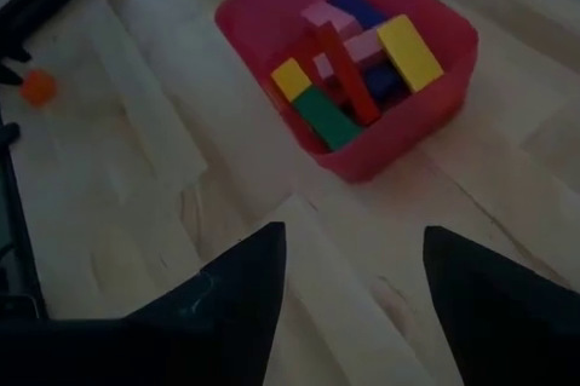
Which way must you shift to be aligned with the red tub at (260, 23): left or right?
left
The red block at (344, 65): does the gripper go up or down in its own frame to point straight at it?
up
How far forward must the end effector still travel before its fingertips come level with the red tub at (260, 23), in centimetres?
27.2 centimetres
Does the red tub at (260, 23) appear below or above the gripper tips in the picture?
above
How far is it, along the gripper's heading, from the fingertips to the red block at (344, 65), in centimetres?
18.9 centimetres
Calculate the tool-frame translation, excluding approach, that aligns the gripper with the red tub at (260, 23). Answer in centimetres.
left by 6.5 centimetres; up by 5.5 centimetres
